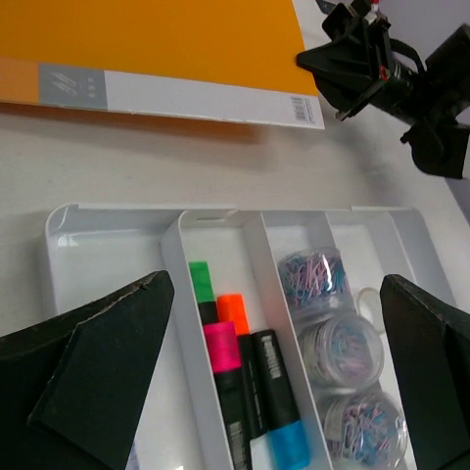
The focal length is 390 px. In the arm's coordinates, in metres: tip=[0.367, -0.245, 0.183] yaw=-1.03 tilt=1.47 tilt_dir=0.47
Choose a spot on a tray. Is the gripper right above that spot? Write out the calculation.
Tray: pixel (98, 247)
Where the gripper would land: (139, 363)
Offset right in the image ≈ -0.046 m
Offset up in the image ≈ 0.072 m
Image right, in the arm's axes = (cos(yaw), sin(yaw)) = (cos(-1.03), sin(-1.03)) = (0.515, -0.857)
Image up, in the arm's axes = (-sin(yaw), cos(yaw)) = (0.857, 0.515)
Move = offset right × image right + offset up × image up = -0.046 × (0.515, -0.857) + 0.072 × (0.857, 0.515) = (0.038, 0.077) m
New position = tip + move = (0.367, -0.245) + (0.038, 0.077) = (0.405, -0.168) m
Distance to move = √(0.038² + 0.077²) = 0.086 m
Lined up (within 0.02 m)? 0.086 ≥ 0.02, so no
